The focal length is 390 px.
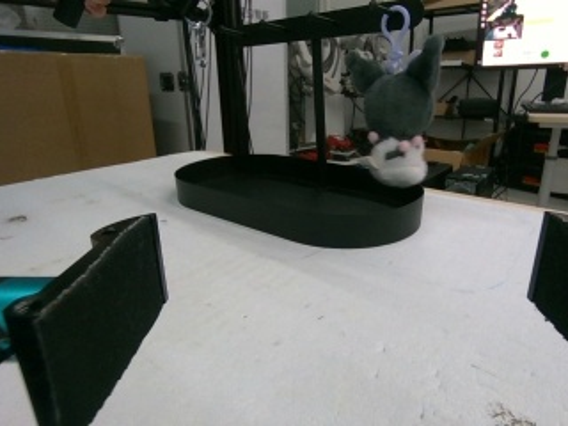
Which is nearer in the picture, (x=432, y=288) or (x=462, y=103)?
(x=432, y=288)

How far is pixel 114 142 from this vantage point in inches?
77.51

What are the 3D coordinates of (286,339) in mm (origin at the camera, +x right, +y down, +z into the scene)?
(2, 69, 209)

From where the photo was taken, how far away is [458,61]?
271.3cm

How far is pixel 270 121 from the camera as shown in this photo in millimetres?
2530

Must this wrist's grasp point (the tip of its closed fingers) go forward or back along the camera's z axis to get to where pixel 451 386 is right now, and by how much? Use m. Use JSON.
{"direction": "forward", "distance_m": 0.059}

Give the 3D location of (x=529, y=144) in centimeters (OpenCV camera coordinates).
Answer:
(155.2, -43.2, 234.2)

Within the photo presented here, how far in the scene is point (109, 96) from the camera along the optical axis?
190.1 centimetres

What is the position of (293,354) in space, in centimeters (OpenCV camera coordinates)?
(0.5, 7.2, 19.7)

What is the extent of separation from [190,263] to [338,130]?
10.166 feet

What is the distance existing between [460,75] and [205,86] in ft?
7.229

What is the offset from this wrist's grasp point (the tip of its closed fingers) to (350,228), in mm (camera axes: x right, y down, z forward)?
(38, 6, 195)

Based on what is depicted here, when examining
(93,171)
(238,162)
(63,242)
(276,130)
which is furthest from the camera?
(276,130)

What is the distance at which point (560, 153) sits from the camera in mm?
2119

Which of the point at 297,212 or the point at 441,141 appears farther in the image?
the point at 441,141

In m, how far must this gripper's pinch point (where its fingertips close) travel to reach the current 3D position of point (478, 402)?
0.114

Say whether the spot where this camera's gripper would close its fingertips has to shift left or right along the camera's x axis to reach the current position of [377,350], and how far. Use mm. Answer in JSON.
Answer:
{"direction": "right", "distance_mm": 33}

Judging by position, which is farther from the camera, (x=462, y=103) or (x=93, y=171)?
(x=462, y=103)

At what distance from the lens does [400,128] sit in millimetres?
349

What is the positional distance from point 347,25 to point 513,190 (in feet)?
8.467

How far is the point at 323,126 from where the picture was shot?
44.1 centimetres

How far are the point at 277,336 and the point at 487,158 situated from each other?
104.97 inches

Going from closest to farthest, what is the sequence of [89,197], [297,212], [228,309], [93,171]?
[228,309] → [297,212] → [89,197] → [93,171]

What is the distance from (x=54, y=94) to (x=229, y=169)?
162.0cm

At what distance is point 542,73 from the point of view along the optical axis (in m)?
2.427

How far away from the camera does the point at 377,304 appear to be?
0.772 feet

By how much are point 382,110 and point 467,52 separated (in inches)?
111.04
